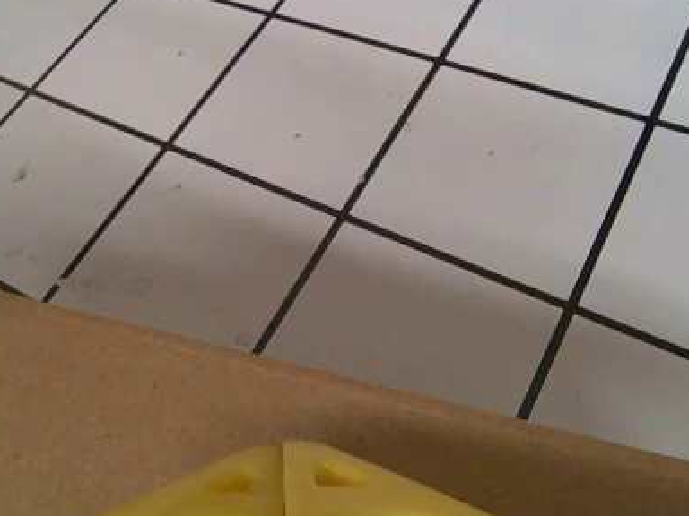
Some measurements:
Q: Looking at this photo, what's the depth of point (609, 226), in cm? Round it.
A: 30 cm or so.
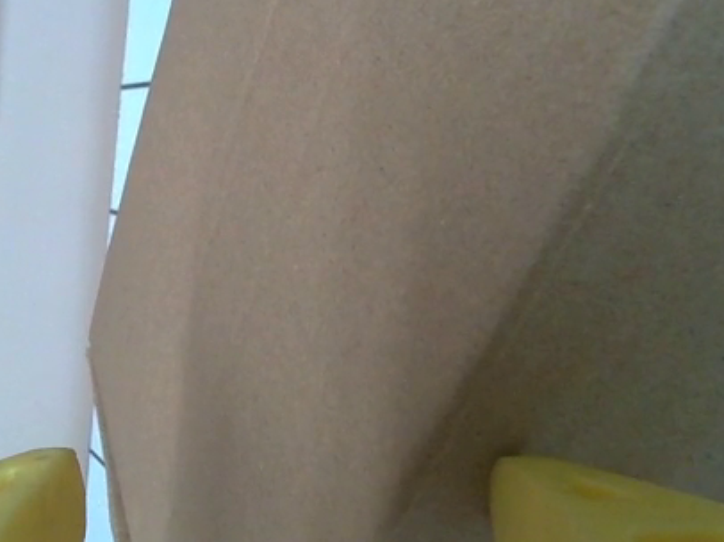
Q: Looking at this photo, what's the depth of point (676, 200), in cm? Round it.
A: 9 cm or so.
